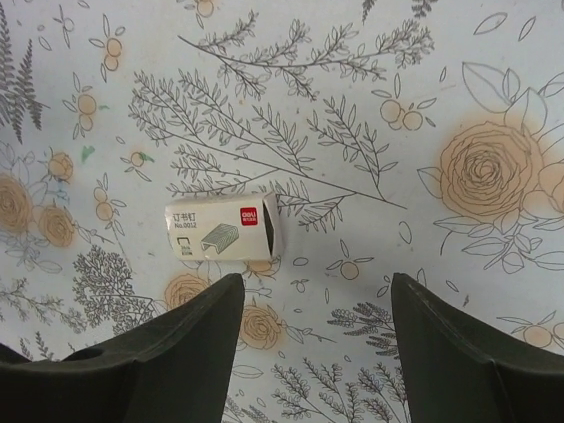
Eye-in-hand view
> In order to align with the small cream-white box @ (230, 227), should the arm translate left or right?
Left!
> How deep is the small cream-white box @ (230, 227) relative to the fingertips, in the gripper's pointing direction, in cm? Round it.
4 cm.
